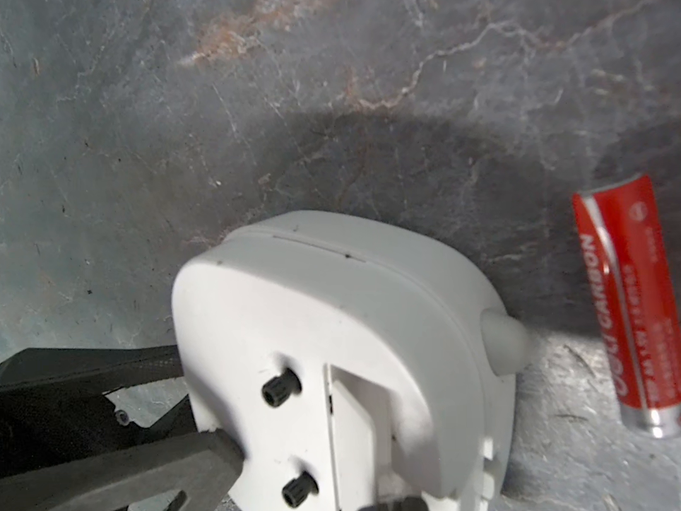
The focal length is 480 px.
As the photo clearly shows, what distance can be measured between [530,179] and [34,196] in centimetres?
27.4

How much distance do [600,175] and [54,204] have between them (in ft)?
0.875

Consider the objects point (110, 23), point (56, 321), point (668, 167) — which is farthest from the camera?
point (56, 321)

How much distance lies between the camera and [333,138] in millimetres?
132

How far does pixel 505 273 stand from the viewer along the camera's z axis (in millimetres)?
111

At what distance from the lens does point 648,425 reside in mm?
86

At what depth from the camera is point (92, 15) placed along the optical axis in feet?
0.609

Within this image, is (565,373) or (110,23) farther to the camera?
(110,23)

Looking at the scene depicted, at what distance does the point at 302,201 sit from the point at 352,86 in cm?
3.8

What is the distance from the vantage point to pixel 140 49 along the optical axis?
6.84 inches

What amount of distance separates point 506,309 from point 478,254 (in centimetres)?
1.4

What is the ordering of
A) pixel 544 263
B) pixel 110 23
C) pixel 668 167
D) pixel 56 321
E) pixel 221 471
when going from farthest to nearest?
pixel 56 321, pixel 110 23, pixel 221 471, pixel 544 263, pixel 668 167

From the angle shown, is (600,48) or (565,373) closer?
(600,48)

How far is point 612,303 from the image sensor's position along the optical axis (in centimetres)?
8.4

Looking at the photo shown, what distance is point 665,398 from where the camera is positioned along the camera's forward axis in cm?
8.3

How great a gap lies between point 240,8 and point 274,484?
124 mm

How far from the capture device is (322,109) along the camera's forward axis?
0.428 feet

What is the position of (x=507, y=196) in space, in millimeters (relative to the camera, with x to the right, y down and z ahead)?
(38, -12, 104)

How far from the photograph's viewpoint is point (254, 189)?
0.523 feet

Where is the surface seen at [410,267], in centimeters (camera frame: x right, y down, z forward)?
(1.6, 0.3, 10.8)

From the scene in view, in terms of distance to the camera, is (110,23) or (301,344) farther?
(110,23)

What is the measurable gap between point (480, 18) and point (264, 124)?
72mm

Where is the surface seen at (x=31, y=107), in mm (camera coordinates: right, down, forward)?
(-145, -65, 245)
